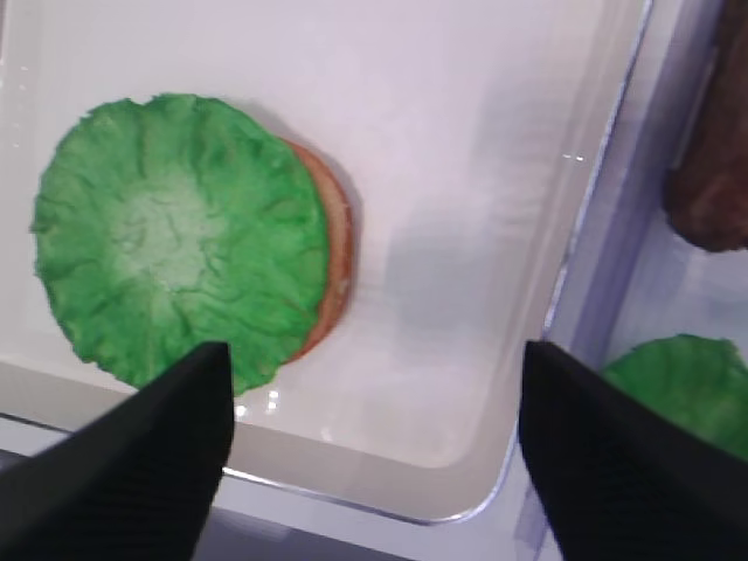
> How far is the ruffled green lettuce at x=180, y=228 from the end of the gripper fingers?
0.130 meters
